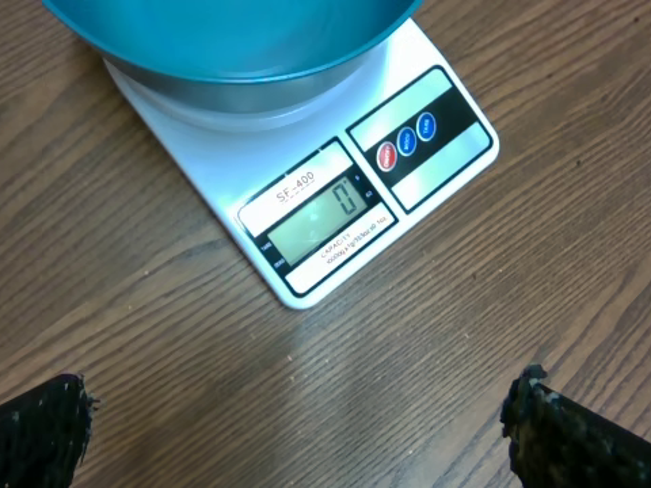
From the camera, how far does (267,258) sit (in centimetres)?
21.9

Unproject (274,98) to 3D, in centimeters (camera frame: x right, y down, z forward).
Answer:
(-2.0, -5.6, 17.0)

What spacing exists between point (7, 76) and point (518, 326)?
31.6cm

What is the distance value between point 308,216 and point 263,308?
0.05 metres

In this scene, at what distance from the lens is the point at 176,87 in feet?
0.51

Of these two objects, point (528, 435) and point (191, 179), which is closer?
point (528, 435)

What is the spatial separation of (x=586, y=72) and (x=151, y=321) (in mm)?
302

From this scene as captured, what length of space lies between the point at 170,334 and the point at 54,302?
61 millimetres

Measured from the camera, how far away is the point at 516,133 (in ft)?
0.89

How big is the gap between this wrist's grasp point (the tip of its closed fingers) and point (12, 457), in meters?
0.05

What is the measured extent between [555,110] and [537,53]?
3.9 cm

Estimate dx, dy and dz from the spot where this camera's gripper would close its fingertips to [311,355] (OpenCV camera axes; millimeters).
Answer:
(-2, 25, 137)

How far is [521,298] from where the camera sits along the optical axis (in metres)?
0.26

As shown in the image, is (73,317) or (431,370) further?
(431,370)

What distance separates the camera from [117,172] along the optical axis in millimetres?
232

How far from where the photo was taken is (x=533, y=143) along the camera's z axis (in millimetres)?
271

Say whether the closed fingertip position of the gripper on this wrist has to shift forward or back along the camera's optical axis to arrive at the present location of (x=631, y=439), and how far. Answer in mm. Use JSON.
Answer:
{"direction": "back", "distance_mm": 26}

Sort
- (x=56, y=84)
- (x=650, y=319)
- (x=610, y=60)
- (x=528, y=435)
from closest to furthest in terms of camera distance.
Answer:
(x=528, y=435), (x=56, y=84), (x=650, y=319), (x=610, y=60)

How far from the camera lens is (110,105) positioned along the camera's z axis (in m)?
0.24

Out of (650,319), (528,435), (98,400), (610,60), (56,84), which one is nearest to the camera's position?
(528,435)

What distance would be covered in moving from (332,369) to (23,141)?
20.6 centimetres

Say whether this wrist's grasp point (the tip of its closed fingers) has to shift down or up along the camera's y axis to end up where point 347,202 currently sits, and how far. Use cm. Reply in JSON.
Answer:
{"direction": "up", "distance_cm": 5.5}

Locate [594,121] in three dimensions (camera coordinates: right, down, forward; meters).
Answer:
(0.167, -0.076, 0.280)

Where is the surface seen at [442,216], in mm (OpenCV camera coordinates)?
(67, -16, 255)

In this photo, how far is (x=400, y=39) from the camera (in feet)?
0.80

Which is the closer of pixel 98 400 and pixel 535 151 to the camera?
pixel 98 400

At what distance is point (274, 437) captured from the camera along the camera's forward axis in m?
0.22
